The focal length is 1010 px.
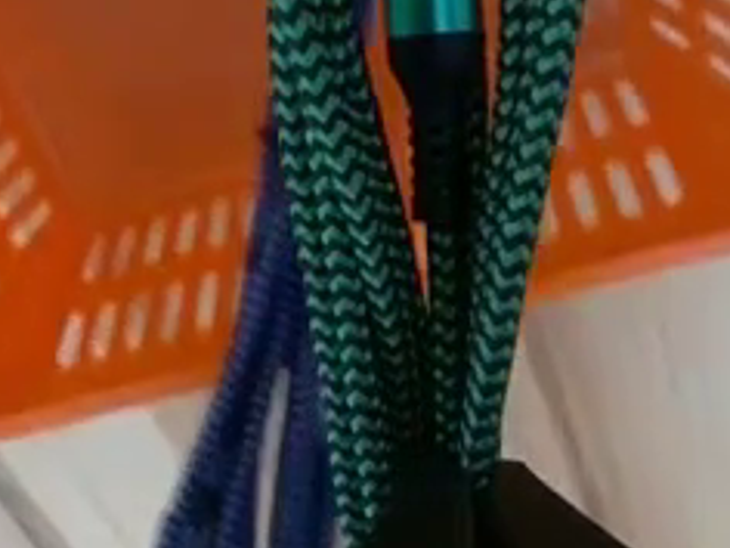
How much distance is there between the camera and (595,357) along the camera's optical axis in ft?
0.79

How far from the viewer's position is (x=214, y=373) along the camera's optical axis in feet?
0.57

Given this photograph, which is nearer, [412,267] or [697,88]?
[412,267]

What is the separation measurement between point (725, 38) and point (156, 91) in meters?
0.11

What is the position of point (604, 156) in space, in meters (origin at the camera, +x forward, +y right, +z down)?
(0.182, 0.043, -0.021)

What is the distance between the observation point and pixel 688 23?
0.17 meters

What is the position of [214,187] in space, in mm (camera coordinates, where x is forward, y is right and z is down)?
(213, -31, -18)

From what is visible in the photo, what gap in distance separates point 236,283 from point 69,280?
0.04 metres

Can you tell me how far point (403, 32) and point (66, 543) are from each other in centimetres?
21.9

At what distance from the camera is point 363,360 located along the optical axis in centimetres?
10.0

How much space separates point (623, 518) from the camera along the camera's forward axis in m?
0.27

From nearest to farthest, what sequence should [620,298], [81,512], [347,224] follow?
[347,224], [620,298], [81,512]

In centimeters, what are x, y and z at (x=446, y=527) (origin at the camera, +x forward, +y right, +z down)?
(8.6, 0.7, 2.2)

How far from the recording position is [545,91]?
9.3 centimetres

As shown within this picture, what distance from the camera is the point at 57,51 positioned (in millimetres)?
200

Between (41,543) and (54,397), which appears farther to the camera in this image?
(41,543)

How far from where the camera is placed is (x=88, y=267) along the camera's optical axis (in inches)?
8.17

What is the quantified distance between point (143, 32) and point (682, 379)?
0.15m

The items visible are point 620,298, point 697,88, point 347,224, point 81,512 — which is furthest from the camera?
point 81,512

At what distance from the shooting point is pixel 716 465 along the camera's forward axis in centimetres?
25.6

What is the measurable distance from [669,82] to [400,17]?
9.7 cm

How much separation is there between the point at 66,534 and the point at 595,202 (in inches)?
7.04

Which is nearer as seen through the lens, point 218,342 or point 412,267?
point 412,267
